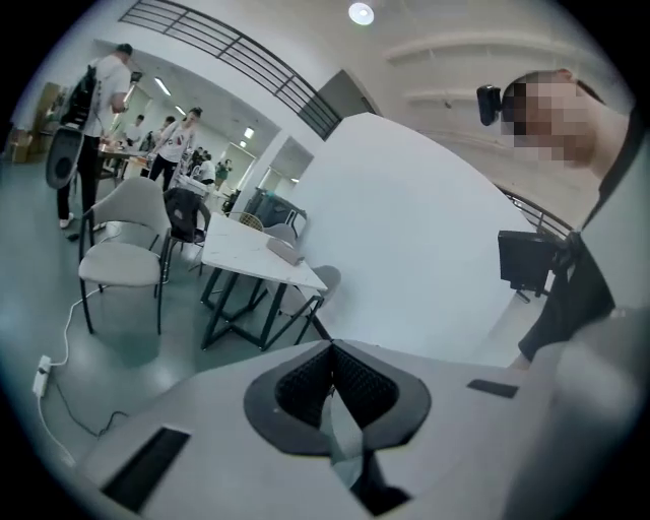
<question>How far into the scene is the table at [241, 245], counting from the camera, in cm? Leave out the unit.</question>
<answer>76.5</answer>
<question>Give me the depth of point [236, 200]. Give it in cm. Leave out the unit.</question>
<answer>307.2</answer>
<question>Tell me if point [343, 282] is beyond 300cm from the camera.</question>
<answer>no</answer>
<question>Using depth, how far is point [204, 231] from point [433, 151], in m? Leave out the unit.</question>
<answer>2.614</answer>
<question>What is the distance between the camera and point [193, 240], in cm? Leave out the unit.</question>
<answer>104.8</answer>
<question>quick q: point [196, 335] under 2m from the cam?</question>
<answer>yes</answer>
